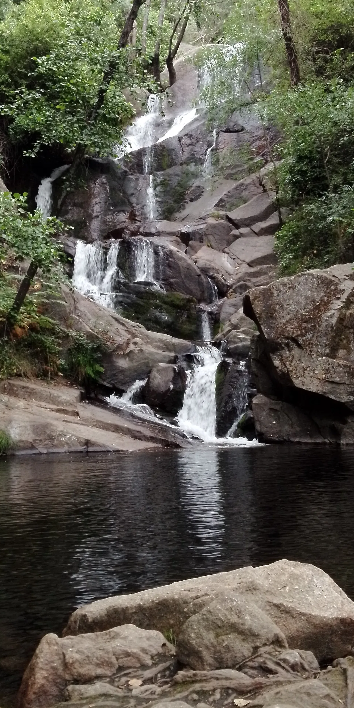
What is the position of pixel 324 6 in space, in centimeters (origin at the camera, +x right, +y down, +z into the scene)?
(490, -1151, 2324)

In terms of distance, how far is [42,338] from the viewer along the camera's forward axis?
17975 mm

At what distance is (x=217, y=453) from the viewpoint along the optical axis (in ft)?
49.4

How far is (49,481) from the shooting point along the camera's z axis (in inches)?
452

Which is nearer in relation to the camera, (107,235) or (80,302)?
(80,302)

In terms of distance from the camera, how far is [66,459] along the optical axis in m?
14.2

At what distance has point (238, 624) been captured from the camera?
3785 millimetres

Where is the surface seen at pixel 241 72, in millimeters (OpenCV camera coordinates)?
(2381, -10402, 26088)

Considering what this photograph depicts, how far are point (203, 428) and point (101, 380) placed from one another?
113 inches

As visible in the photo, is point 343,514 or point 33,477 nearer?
point 343,514

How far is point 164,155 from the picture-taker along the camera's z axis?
30.7 meters

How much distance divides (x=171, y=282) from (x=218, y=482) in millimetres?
13034

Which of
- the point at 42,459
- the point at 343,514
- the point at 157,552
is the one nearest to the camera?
the point at 157,552

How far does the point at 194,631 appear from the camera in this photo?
3762 mm

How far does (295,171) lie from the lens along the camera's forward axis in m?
21.3

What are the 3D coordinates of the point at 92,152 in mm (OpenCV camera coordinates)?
(-3059, -7318, 25896)

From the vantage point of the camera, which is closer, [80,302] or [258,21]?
[80,302]

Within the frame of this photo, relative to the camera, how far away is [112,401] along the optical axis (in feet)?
60.3

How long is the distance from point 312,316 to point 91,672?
13151mm

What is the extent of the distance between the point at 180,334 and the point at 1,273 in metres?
5.88

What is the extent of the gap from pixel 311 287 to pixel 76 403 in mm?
6115

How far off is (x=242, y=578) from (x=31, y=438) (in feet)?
37.0

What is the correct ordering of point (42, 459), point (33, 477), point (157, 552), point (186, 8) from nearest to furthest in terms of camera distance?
point (157, 552) < point (33, 477) < point (42, 459) < point (186, 8)
